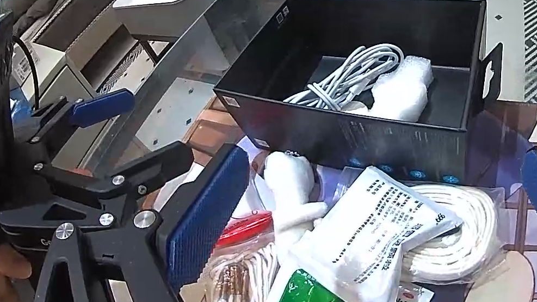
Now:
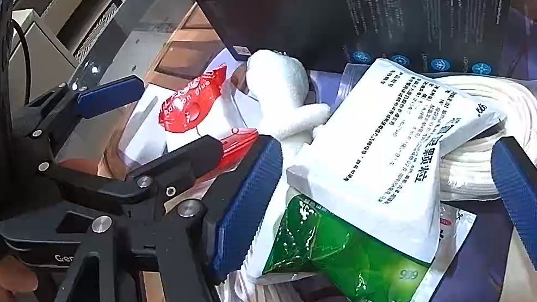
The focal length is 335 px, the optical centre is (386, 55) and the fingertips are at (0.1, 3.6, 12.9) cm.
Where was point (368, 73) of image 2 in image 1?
[359, 180]
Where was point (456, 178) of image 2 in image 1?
[416, 267]
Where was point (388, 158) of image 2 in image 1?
[365, 250]
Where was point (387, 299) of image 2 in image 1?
out of view
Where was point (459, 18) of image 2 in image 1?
[427, 148]
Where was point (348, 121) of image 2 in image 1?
[339, 218]
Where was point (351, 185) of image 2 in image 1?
[337, 267]
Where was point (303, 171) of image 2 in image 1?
[303, 253]
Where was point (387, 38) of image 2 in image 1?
[375, 151]
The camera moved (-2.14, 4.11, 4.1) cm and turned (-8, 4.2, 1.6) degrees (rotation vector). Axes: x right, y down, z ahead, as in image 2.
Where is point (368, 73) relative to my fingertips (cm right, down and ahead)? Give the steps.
In image 1: (359, 180)
Lens distortion: too large to triangulate
Estimated depth ≈ 16.3 cm
Right of the camera = (x - centre x) × depth / focal length = (368 - 386) × 16.3 / 335 = -0.9 cm
Down from the camera = (y - centre y) × depth / focal length = (73 - 55) × 16.3 / 335 = 0.9 cm
Offset = (right, down, depth) - fingertips = (-0.9, 0.9, 16.3) - (0.1, 3.6, 12.9) = (-1.0, -2.7, 3.4) cm
Would closing now pinch that exact spot? no
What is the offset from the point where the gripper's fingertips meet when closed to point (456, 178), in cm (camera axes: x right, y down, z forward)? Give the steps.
In image 1: (416, 267)
Lens distortion: large, but it has little effect on this depth
Without the rotation = (416, 267) rotated by (8, -4.2, -1.6) degrees = (395, 205)
Disparity in x = 395 - 456 = -61 px
Pixels from centre = 395 - 386 = 9 px
Depth = (focal length × move right - pixels from centre × move ahead) / disparity = (335 × (-2.14) - 9 × 4.1) / (-61) = (-716.9 - 36.9) / (-61) = -753.8 / (-61) = 12.4 cm
Right of the camera ≈ 2.8 cm
Down from the camera ≈ 4.9 cm
Offset = (right, down, depth) - fingertips = (2.8, 4.9, 12.4) - (0.1, 3.6, 12.9) = (2.7, 1.3, -0.5) cm
Would closing now pinch that exact spot? maybe
